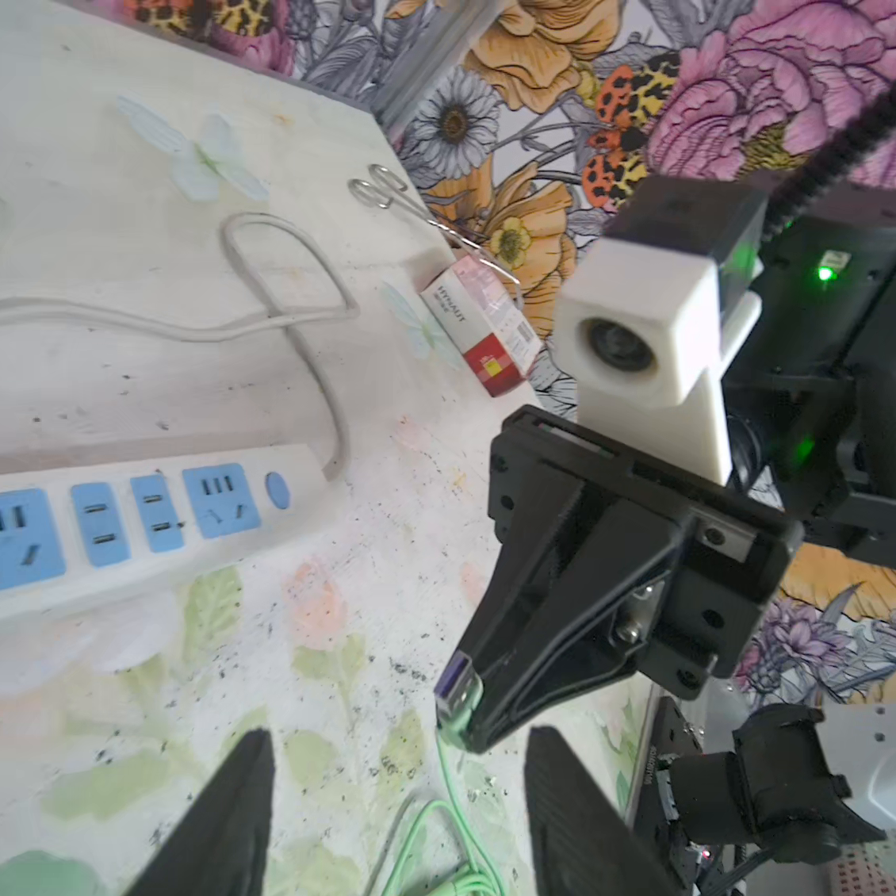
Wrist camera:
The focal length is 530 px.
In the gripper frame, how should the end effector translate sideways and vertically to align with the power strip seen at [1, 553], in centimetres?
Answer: left: 14.6 cm; down: 2.7 cm
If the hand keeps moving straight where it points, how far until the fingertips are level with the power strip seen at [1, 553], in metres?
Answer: 0.096 m
